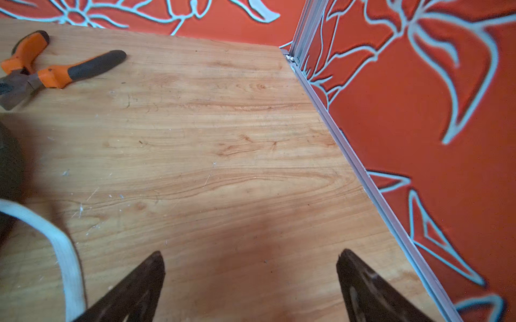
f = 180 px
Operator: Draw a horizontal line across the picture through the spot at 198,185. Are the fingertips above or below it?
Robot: Below
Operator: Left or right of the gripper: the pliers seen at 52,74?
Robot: Left
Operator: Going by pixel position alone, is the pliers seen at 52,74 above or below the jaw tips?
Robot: Above
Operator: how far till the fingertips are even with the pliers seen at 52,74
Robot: Approximately 171 millimetres
